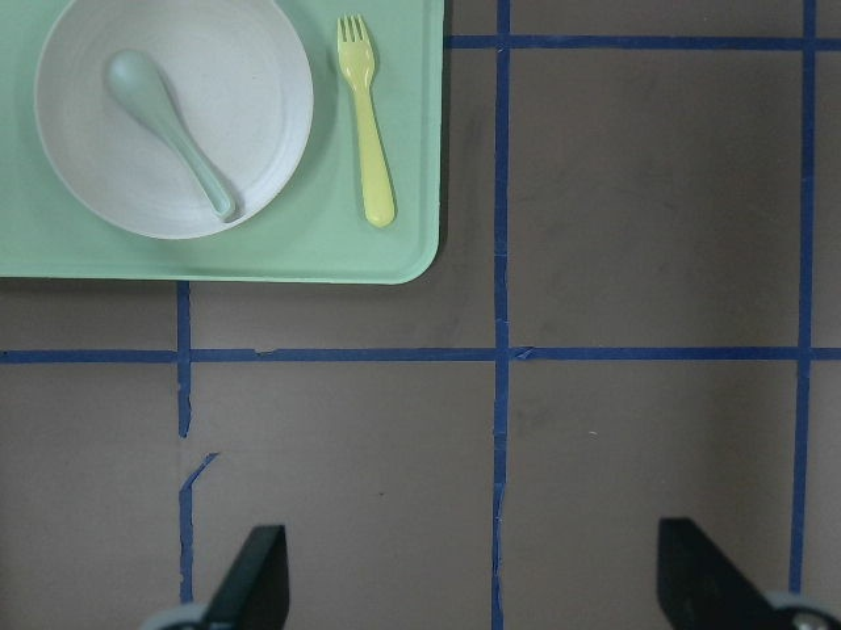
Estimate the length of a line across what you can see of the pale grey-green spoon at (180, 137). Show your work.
Physical size ≈ 14.3 cm
Edges: (114, 54), (235, 206)
Apparent size = sqrt((235 - 114)^2 + (206 - 54)^2) = 194 px
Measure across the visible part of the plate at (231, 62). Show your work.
Physical size ≈ 20.1 cm
Edges: (36, 119), (312, 119)
Apparent size = 312 - 36 = 276 px
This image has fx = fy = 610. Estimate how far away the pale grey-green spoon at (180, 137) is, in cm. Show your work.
Depth = focal length * physical size / apparent size = 610 * 14.3 / 194 = 45.0 cm
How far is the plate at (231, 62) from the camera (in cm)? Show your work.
Depth = focal length * physical size / apparent size = 610 * 20.1 / 276 = 44.4 cm
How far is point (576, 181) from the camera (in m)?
0.468
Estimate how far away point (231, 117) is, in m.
0.461
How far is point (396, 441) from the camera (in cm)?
47.8
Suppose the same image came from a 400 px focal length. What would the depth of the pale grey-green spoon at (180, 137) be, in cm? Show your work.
Depth = focal length * physical size / apparent size = 400 * 14.3 / 194 = 29.5 cm
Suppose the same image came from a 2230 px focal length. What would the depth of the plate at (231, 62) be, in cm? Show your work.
Depth = focal length * physical size / apparent size = 2230 * 20.1 / 276 = 162.4 cm
